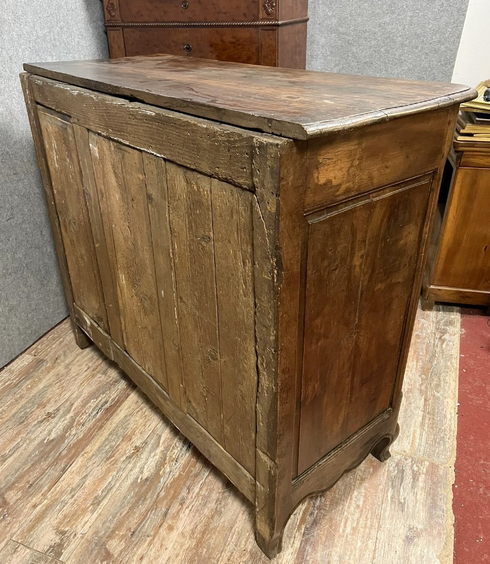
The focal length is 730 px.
Which is at less depth: the cabriole leg foot near <385, 446> or the side panel of cabinet near <357, 312>? Tell me briefly.
=> The side panel of cabinet is closer to the camera.
How far does the vertical wood plank near <236, 318> lie from the point of view of this shot? Tell me briefly.
=> That's 1.53m.
How far away does the spot at pixel <445, 140> sit from the point where this was shot? Tell me briefly.
=> Roughly 1.53m from the viewpoint.
How far into the scene is the wooden top board, counting from the camera? Tell me briefly.
=> Roughly 1.54m.
Tell me whether the spot at pixel <169, 482> is closer to the camera than the spot at pixel <133, 46>.
=> yes
i need the depth for the spot at pixel <14, 455>
Tell me briefly.
=> 2.03m.
